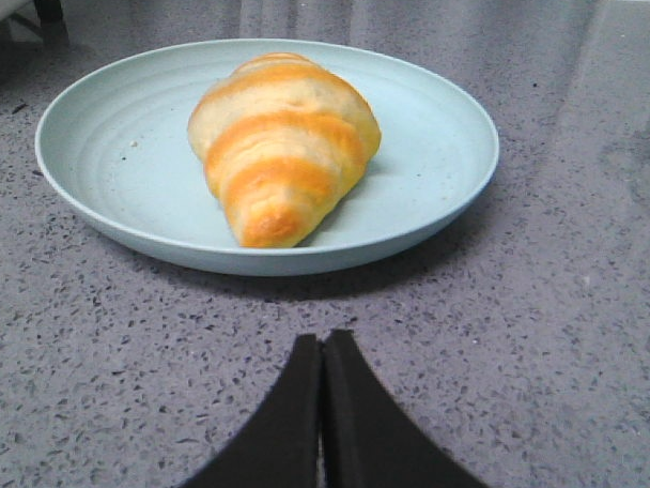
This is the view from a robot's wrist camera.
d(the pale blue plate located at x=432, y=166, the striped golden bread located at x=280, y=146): 8.7 cm
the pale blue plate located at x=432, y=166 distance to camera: 25.7 cm
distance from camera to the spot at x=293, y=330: 18.0 cm
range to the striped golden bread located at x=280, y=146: 20.6 cm
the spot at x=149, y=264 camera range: 20.2 cm
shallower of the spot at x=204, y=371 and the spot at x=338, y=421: the spot at x=338, y=421
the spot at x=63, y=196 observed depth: 18.7 cm
